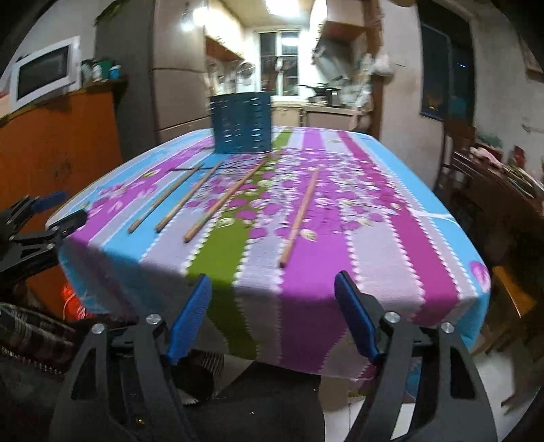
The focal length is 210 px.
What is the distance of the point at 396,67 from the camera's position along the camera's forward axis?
1.033m

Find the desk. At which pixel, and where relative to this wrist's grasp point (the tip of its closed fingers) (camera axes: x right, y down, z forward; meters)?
(391,258), offset (0.111, -0.004, 0.045)

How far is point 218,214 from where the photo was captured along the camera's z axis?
244mm

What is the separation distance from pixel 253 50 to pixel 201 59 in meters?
2.501

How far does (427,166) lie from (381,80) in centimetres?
86.4

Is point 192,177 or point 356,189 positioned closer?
point 356,189

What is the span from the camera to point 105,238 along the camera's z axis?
20.5 cm

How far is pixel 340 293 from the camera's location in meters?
0.108

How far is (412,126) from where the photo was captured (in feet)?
4.243

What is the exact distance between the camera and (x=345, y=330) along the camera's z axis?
157 millimetres

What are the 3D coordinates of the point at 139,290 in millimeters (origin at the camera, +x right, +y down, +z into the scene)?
(-152, 75, 194)

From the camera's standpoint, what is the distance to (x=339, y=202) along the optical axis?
261 mm

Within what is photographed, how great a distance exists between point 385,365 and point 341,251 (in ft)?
0.470

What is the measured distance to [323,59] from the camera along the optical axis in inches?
81.06

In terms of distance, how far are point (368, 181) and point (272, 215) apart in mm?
194

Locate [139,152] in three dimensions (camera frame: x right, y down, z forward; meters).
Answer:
(-0.783, -0.421, 0.980)

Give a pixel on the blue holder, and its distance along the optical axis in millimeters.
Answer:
(241, 124), 420 millimeters

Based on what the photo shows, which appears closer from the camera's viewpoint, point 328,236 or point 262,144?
point 328,236

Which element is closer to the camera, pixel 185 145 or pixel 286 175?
pixel 286 175
